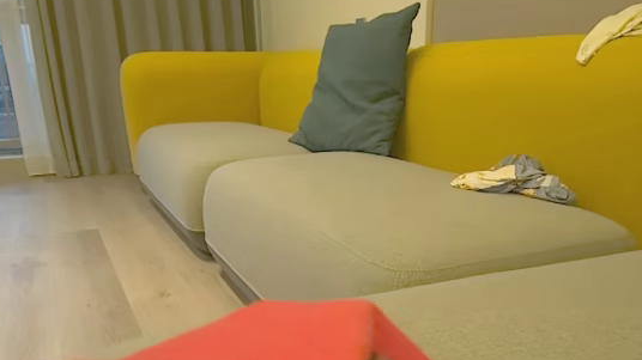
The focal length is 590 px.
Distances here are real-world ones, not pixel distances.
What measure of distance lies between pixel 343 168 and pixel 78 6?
277.7 cm

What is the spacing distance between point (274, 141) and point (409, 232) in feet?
4.081

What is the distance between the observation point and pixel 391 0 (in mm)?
2555

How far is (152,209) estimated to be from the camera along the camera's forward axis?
2725 mm

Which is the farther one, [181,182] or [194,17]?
[194,17]

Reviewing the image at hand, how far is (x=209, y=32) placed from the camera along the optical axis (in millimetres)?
4058

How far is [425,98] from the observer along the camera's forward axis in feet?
5.791

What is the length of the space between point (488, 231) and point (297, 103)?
172.1cm

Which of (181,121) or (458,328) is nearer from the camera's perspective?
(458,328)

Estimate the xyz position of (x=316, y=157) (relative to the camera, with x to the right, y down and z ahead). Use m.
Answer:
(-0.011, -0.060, 1.762)

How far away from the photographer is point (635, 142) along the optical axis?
44.26 inches

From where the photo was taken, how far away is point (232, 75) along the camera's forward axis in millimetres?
3097

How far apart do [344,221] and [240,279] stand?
546mm

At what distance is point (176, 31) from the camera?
3970 mm

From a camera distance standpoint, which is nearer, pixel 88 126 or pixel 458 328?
pixel 458 328

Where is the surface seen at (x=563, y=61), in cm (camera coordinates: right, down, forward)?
(52.3, -25.1, 132.4)

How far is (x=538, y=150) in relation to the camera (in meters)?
1.344

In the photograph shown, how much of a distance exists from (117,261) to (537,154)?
54.51 inches

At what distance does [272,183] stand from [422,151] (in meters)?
0.514

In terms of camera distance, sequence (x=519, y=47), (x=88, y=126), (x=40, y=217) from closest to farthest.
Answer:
(x=519, y=47) → (x=40, y=217) → (x=88, y=126)

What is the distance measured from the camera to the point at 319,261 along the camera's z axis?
1.046 metres

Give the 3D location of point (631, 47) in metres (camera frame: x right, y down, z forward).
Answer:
(0.605, -0.256, 1.193)

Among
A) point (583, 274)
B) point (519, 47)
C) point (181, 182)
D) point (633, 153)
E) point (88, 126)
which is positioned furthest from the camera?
point (88, 126)
